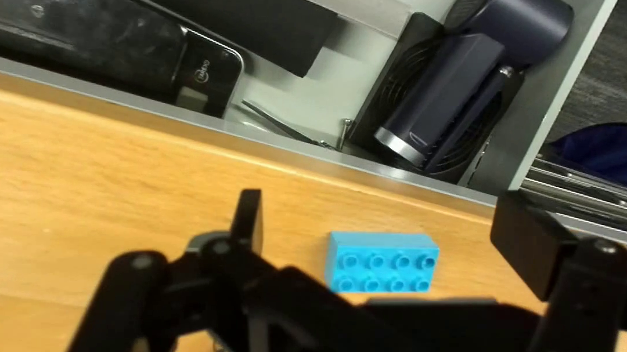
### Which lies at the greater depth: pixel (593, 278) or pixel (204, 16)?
pixel (204, 16)

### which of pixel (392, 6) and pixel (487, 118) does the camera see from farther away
pixel (487, 118)

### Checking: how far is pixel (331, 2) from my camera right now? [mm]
roughly 322 millimeters

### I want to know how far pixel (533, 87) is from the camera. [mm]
roughly 398 millimeters

